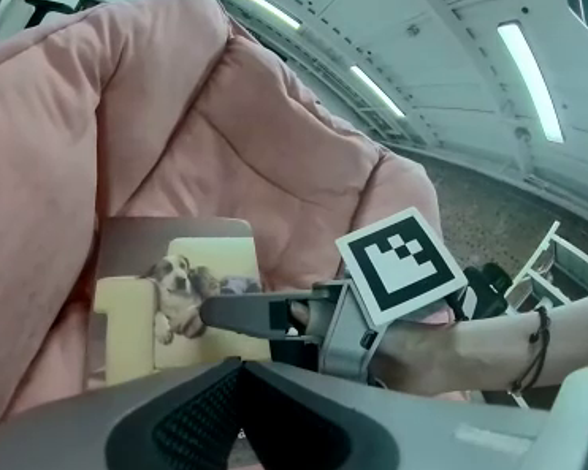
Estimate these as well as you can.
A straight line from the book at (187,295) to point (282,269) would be 7.8 inches long.
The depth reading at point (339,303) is 5.8 inches.
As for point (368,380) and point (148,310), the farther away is point (148,310).
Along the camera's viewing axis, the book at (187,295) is 8.0 inches out.
